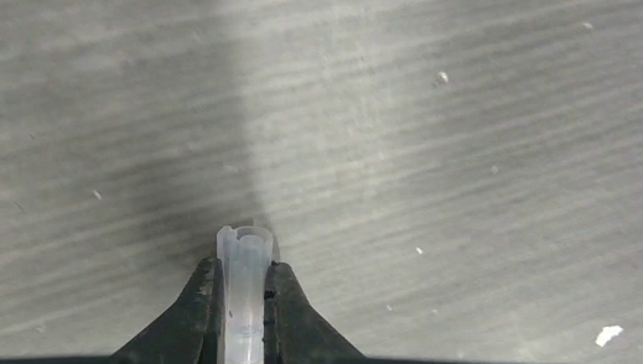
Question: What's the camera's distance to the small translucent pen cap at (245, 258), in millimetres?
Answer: 139 mm or so.

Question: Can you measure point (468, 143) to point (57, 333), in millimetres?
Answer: Best guess: 127 mm.

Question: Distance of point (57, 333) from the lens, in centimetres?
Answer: About 13.7 cm from the camera.

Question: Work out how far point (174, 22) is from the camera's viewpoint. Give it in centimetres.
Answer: 12.1 cm, roughly.

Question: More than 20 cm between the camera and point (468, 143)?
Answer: no

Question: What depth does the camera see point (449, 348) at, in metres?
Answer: Roughly 0.188 m.

